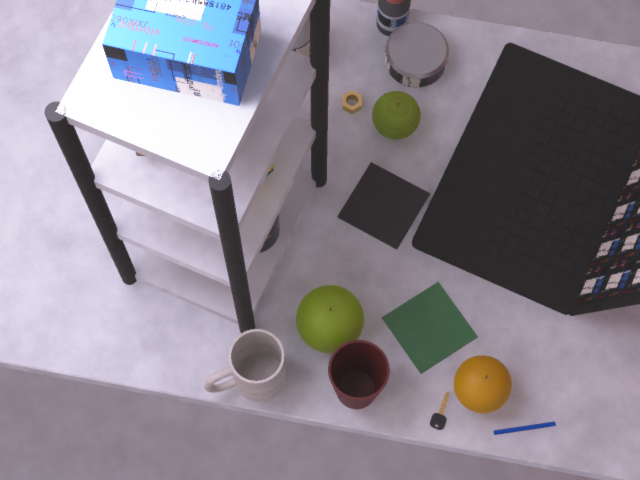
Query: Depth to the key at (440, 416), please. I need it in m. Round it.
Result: 1.5 m
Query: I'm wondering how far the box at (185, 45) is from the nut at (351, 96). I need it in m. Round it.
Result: 0.6 m
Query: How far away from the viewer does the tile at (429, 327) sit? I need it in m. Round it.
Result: 1.6 m
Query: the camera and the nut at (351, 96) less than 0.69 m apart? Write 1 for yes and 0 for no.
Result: 0
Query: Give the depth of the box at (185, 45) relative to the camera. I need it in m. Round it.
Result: 1.1 m
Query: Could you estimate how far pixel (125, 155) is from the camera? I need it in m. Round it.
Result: 1.3 m
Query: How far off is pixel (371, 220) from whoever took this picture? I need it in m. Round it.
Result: 1.6 m
